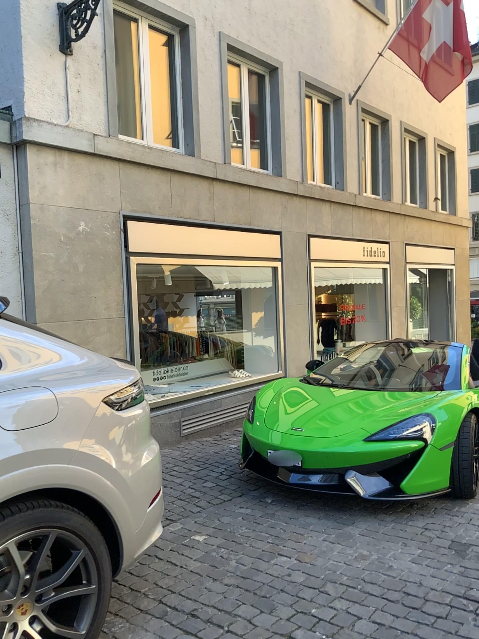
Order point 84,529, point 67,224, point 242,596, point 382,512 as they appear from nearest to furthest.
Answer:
point 84,529 → point 242,596 → point 382,512 → point 67,224

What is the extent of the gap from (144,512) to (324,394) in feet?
7.97

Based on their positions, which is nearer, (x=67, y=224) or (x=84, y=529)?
(x=84, y=529)

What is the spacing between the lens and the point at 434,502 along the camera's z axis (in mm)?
3777

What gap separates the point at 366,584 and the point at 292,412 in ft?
5.57

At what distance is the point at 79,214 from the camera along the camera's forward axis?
478 centimetres

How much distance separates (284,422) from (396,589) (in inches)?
65.6

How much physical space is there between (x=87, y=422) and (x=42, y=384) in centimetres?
23

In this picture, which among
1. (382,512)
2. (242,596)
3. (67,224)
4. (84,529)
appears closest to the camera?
(84,529)

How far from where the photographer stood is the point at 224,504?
3.92 metres

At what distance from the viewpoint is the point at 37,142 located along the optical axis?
4473mm

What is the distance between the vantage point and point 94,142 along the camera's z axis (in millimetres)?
4738

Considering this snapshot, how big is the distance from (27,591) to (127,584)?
926mm

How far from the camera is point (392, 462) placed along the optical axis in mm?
3752

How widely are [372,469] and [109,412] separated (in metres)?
2.27

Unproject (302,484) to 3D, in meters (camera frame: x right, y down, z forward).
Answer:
(0.51, 1.37, 4.25)

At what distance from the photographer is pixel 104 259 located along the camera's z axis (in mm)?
4953

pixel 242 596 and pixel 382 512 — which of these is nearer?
pixel 242 596

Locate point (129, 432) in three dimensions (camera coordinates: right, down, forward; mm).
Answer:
(-482, 529, 2361)

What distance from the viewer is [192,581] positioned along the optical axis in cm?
276

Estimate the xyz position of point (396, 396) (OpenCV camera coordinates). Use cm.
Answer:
(126, 67, 425)

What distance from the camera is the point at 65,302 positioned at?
15.4 feet
